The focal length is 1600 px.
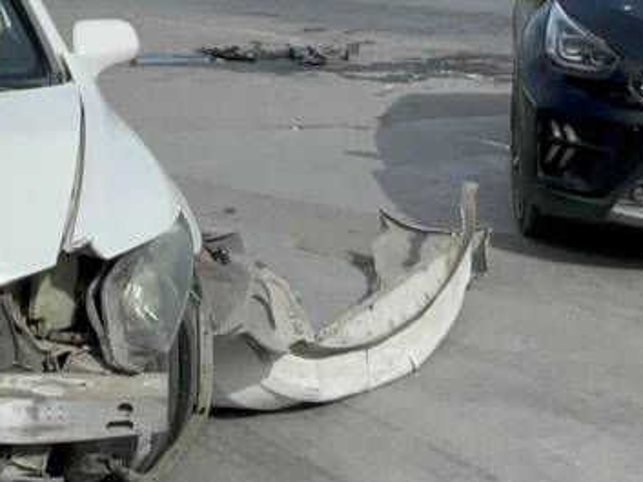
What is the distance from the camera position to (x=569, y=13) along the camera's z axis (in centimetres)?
670

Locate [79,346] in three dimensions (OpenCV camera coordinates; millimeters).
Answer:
(-557, 242, 3684)

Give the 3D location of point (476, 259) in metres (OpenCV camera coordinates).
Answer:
(0.64, 0.07, 6.64)

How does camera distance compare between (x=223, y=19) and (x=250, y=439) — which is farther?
(x=223, y=19)

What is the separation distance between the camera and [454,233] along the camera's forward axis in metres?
6.19

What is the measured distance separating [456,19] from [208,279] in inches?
495

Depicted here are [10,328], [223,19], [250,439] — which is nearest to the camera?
[10,328]

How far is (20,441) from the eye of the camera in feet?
11.2

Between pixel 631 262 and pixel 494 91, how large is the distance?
16.8 feet

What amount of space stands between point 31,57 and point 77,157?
0.81m

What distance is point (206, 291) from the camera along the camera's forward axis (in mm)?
4664

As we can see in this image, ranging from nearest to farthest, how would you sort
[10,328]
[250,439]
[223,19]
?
1. [10,328]
2. [250,439]
3. [223,19]

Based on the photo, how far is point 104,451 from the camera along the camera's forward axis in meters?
3.61

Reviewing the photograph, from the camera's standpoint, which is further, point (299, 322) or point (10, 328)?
point (299, 322)

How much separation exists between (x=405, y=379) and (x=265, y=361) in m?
0.69

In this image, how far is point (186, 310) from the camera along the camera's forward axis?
3.97 meters

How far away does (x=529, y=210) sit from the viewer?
7038 millimetres

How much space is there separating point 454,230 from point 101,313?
136 inches

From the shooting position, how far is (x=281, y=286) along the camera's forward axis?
5081 millimetres

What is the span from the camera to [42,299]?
3661 mm

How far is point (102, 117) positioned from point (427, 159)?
5.12 m

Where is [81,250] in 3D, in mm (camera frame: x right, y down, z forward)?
(-542, 20, 3604)
